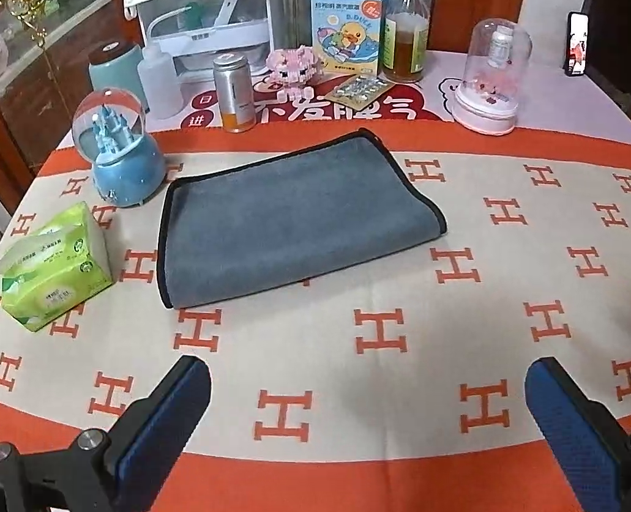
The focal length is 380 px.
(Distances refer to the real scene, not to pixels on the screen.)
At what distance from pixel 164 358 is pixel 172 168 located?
10.75 inches

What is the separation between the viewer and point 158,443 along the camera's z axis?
8.2cm

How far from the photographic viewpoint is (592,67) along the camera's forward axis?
226.6 centimetres

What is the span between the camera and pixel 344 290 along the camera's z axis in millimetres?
360

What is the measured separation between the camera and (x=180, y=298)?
341 millimetres

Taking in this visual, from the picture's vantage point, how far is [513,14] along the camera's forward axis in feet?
1.97

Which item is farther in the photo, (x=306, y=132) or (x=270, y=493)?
(x=306, y=132)

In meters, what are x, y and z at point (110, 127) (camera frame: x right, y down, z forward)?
(-0.251, -0.151, 0.387)

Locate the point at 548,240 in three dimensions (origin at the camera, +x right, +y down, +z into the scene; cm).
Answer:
(26.9, -1.9, 38.0)

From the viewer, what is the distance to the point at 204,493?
0.25m

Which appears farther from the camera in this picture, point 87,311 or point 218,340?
point 87,311

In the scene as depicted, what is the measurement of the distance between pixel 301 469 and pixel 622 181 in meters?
0.59

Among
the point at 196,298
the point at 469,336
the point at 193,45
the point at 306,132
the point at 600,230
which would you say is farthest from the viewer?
the point at 193,45

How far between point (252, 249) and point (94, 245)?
18.0 cm

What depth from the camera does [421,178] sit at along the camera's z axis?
1.465 feet

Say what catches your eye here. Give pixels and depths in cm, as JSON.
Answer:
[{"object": "duck-printed box", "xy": [348, 23], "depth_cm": 54.1}, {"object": "green tissue pack", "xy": [53, 268], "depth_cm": 32.5}, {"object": "orange-and-cream H-patterned tablecloth", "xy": [390, 328], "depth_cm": 33.3}, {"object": "blue snow globe", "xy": [122, 157], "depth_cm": 40.0}, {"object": "grey towel", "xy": [292, 221], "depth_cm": 40.1}]

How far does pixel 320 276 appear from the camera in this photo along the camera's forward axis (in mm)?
371

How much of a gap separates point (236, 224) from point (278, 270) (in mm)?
84
